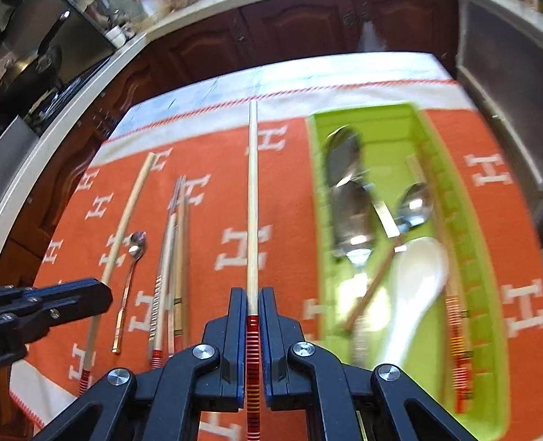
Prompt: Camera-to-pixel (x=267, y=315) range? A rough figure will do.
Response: The depth is 95 mm.

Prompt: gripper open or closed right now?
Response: The gripper is closed, with its jaws pinched together.

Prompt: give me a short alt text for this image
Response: Robot gripper holding a chopstick beside a green utensil tray

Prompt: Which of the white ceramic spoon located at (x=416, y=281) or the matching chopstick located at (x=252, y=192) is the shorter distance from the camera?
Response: The matching chopstick is closer to the camera.

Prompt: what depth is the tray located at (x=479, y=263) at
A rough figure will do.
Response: Somewhere near 147 mm.

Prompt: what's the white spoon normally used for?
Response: It's used for scooping up and eating food such as soup.

